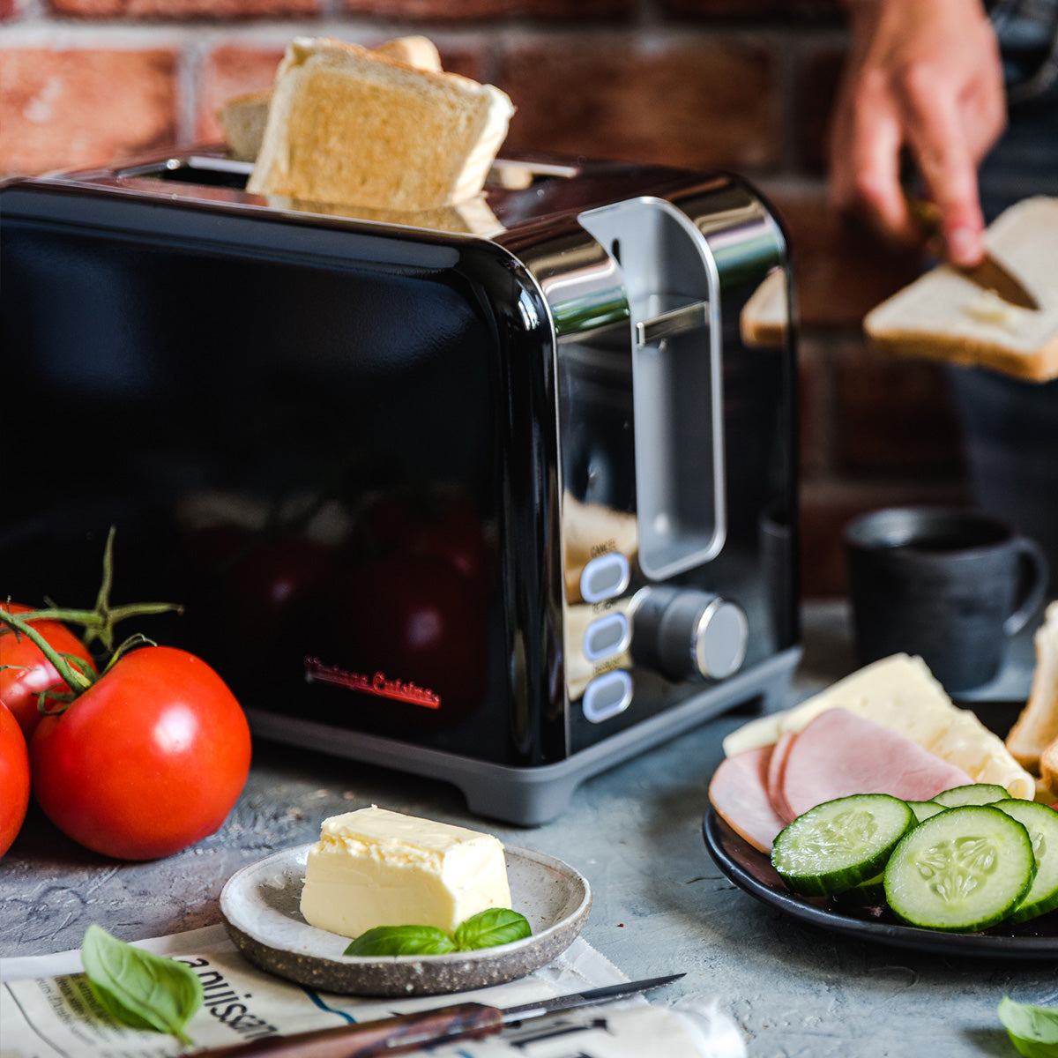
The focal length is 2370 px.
### What's nearer the camera in this picture, the block of butter or the slice of bread at (376,130)?
the block of butter

### what is distance of the slice of cheese at (905,715) to the camera
Give it in centimeters. Roughly is fine.
about 85 cm

### I'd like the distance from the camera to the red tomato at (144,756). Give it in centimeters. Roughly is fine.
about 78 cm

### How far is the spot at (664,444) from me, looking through this camera, in centimeters? Roughly is fine.
about 86 cm

